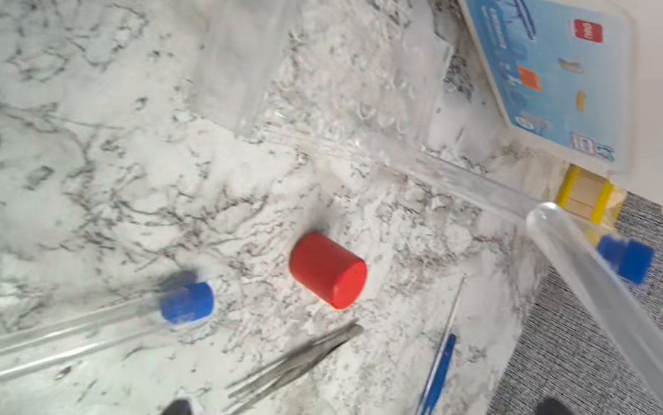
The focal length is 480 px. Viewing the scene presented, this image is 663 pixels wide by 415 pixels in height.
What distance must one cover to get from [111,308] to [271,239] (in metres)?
0.086

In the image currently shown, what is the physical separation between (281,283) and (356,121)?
9.9 cm

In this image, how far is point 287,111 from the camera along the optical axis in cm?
23.9

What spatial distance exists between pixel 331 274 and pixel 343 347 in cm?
12.1

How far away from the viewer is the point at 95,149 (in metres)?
0.179

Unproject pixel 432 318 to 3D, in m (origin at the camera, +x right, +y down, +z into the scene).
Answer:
(0.104, 0.102, 0.492)

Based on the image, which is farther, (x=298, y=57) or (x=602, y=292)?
(x=298, y=57)

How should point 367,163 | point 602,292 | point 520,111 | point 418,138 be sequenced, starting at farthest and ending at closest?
point 520,111 → point 418,138 → point 367,163 → point 602,292

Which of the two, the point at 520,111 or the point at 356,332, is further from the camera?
the point at 520,111

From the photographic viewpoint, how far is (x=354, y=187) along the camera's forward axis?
30.9 centimetres

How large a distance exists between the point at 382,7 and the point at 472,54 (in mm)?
127

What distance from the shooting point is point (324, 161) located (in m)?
0.277

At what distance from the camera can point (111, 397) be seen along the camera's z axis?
22.9 centimetres

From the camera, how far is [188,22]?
0.186 meters

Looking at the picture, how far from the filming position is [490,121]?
0.431 m

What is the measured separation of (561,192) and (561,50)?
472 millimetres

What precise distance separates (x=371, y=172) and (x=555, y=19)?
0.458 feet

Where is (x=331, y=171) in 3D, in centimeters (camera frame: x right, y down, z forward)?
(0.2, -2.1, 28.6)

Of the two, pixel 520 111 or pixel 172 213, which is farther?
pixel 520 111

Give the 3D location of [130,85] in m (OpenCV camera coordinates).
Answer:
(-0.073, -0.043, 0.179)

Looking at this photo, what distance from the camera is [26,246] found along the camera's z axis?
17.6 cm

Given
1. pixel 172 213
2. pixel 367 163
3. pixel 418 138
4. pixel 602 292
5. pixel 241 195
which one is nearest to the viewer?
pixel 602 292

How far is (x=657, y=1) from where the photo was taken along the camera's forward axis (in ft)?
0.665
